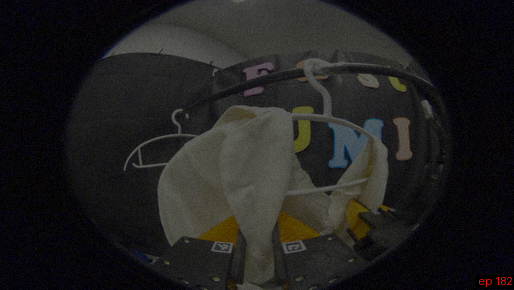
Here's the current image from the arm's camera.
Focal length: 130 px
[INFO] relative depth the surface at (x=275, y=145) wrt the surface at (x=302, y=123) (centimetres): -65.0
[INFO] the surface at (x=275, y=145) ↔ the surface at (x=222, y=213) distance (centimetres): 9.6
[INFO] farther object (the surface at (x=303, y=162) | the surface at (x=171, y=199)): surface at (x=303, y=162)
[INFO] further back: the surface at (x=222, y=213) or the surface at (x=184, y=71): surface at (x=184, y=71)
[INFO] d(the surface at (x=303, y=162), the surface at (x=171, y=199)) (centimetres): 76.3
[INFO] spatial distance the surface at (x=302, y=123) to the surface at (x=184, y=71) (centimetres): 115.6
